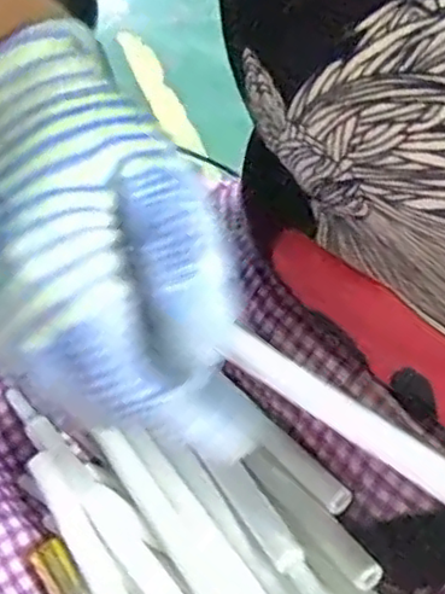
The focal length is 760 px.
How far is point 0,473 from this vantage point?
0.939 feet

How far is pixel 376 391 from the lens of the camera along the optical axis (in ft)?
0.88

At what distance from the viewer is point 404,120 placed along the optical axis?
0.554 feet

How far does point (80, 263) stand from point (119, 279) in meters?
0.01

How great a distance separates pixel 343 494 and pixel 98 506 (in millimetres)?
86

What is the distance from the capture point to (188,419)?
0.20 metres

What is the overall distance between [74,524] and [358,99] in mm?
176

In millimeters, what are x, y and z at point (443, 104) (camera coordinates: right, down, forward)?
(46, -41, 162)

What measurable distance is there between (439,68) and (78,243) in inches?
3.87

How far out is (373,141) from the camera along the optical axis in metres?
0.18

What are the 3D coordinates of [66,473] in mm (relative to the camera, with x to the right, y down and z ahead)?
(-57, 63, 273)

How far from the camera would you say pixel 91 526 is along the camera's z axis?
0.876 feet

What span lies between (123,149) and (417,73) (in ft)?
0.27

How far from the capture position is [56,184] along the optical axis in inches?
7.97

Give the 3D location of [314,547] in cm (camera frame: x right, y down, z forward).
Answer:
(3.0, 8.4, 26.4)

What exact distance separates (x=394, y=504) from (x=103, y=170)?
0.498ft

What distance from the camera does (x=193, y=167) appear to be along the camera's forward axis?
0.699ft

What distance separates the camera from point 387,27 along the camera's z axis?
0.534 ft
